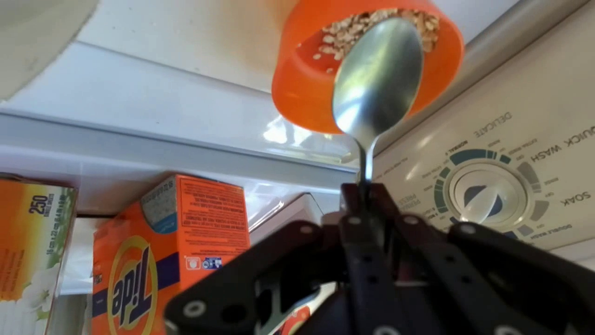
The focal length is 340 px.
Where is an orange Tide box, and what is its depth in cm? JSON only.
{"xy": [176, 235], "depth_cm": 35.0}
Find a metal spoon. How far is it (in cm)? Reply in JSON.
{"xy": [379, 76], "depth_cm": 13.9}
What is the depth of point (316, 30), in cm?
17.3
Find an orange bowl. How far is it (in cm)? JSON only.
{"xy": [302, 80], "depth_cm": 25.8}
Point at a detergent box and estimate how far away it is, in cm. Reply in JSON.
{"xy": [36, 204], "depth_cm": 34.7}
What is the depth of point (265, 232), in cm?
56.3
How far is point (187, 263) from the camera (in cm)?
34.3
